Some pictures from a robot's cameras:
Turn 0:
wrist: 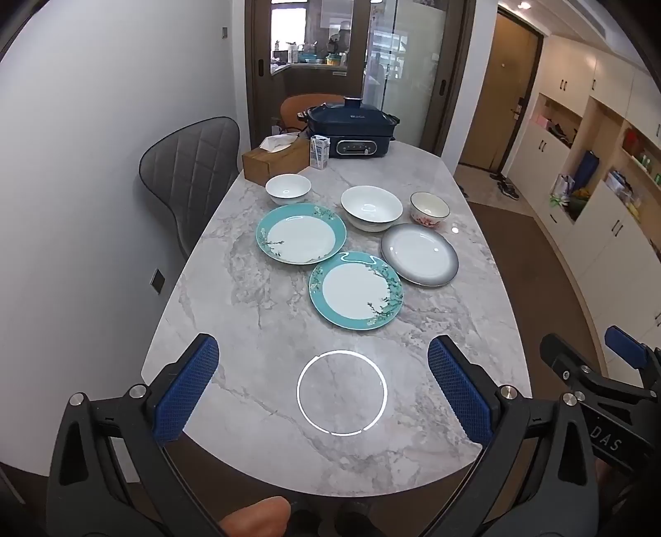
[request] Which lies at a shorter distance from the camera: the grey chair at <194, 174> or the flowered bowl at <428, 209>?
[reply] Closer: the flowered bowl
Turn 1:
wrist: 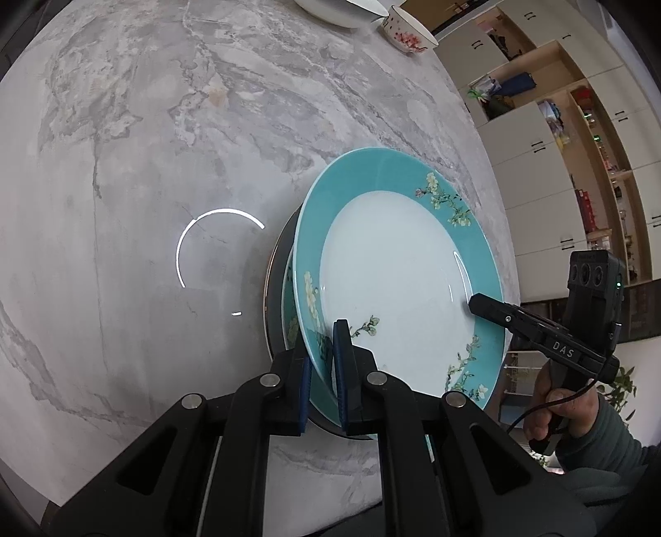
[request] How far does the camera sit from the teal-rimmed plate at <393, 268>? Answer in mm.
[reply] It's 166 mm away.
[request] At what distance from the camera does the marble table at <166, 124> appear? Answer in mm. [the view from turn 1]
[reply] I'd estimate 130 mm.
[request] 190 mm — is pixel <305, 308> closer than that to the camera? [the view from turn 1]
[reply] yes
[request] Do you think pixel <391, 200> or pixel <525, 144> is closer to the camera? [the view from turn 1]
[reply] That would be pixel <391, 200>.
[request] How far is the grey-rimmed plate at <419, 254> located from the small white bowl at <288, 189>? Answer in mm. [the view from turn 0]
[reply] About 396 mm apart.
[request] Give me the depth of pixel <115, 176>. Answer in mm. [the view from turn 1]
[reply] The depth is 111 mm.
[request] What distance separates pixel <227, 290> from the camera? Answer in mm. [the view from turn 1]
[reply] I'd say 138 mm.
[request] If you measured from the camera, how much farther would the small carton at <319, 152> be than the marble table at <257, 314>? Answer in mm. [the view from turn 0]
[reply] Looks like 299 mm.
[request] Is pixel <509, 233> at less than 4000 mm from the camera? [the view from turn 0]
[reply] yes
